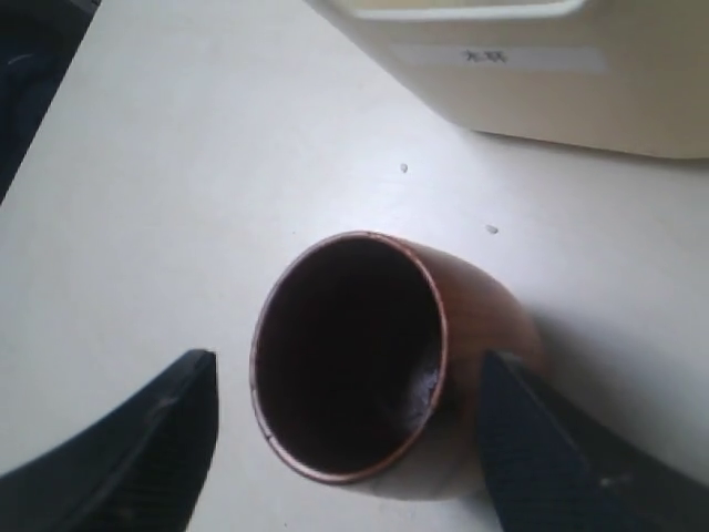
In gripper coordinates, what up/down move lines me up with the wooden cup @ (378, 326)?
Down 2.6 cm

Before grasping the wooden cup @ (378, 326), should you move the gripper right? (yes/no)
Yes

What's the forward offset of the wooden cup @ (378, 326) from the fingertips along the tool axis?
About 7.5 cm

